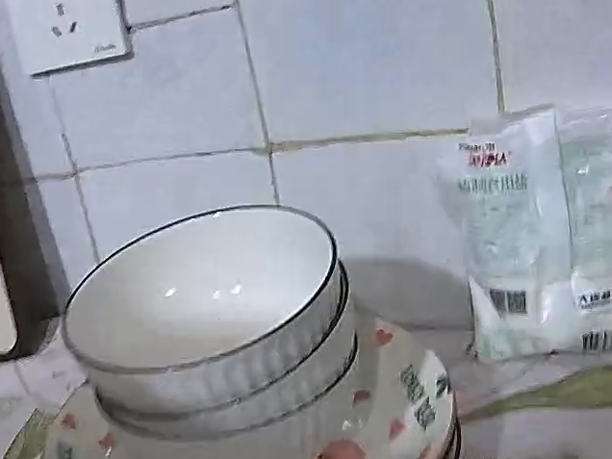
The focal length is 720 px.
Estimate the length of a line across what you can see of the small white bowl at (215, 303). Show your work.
Physical size ≈ 11.1 cm
Opposite edges: (86, 370), (335, 246)
Apparent size = √((335 − 86)² + (370 − 246)²) = 278 px
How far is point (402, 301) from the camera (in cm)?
47.8
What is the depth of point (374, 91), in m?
0.417
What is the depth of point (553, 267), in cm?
37.9
